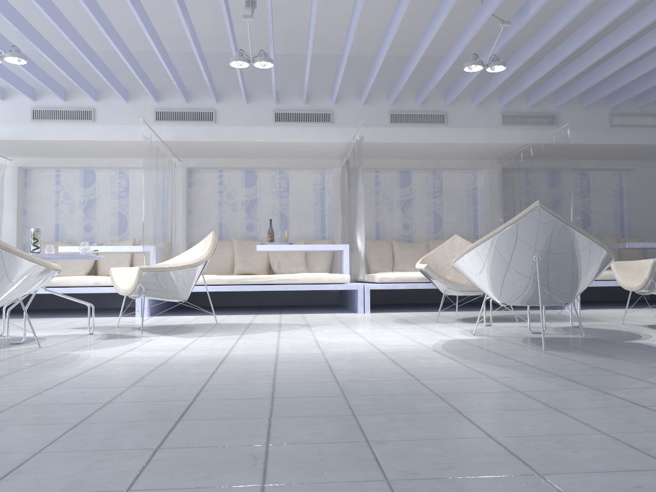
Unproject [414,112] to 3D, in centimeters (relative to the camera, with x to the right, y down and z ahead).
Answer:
(105, -163, 693)

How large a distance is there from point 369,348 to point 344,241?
4483mm

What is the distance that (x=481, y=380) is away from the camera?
6.69ft

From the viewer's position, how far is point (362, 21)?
602cm

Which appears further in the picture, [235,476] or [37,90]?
[37,90]

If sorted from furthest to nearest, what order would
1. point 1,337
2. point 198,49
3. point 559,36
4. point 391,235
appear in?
point 391,235, point 559,36, point 198,49, point 1,337

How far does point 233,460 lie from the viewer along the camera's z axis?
1.18 m

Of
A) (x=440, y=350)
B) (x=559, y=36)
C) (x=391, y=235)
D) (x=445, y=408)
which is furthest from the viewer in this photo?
(x=391, y=235)

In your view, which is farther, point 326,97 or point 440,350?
point 326,97

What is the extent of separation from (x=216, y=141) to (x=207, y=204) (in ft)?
4.40

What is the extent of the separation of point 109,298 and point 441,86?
5075 mm

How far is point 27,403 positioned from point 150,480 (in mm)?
897

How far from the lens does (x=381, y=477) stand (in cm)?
107

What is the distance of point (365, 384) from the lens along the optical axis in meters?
2.00

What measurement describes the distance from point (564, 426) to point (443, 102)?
19.9 feet

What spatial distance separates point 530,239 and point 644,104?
5.24 meters

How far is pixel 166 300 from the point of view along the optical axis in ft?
13.9

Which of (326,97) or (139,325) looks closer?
(139,325)

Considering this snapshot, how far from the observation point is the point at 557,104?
7.03 metres

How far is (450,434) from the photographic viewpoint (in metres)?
1.36

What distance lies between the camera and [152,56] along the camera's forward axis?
6.75m

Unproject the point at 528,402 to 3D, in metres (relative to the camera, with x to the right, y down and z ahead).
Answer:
(0.60, 0.46, 1.68)

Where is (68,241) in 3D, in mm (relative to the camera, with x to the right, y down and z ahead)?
(-3440, -55, 7524)
